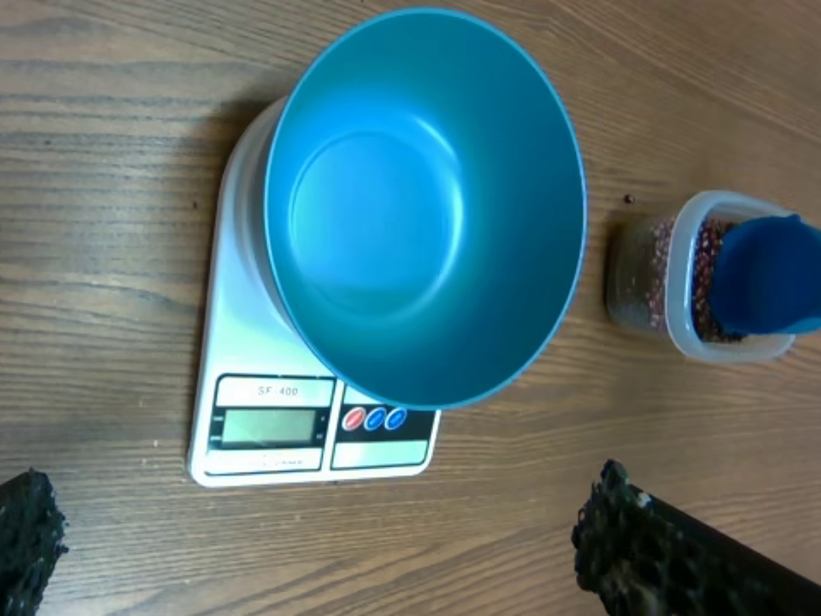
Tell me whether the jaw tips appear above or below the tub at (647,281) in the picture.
below
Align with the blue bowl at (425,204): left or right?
right
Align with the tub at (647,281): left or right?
right
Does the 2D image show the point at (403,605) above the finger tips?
no
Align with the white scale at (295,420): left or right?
left
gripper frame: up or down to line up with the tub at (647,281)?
down
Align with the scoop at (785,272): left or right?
right
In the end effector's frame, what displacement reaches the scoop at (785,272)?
right: 318 mm, then down: 74 mm, then forward: 287 mm
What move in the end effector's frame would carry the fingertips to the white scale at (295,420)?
left: 20 mm, then down: 116 mm, then forward: 175 mm
